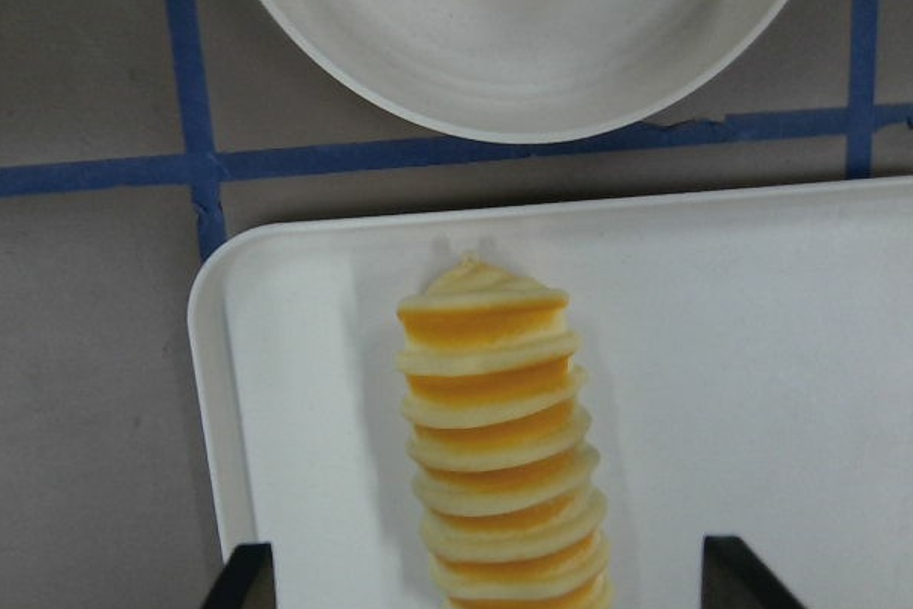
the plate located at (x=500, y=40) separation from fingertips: 168 mm.
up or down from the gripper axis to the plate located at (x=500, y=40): Up.
